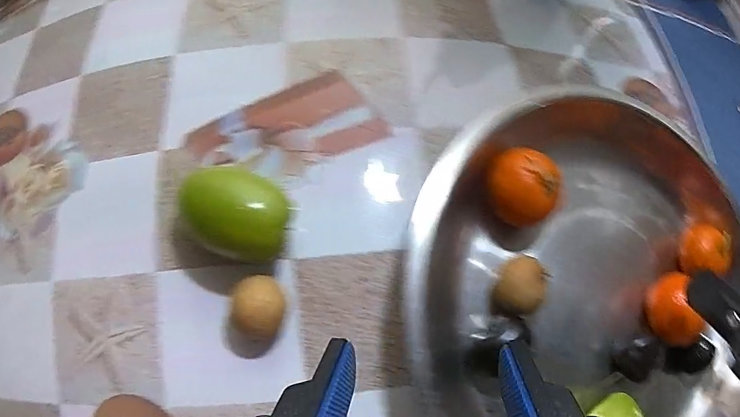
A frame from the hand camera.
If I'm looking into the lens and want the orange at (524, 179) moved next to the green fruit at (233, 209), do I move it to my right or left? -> Right
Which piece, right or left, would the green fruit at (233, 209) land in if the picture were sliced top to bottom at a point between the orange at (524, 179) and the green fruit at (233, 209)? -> Left
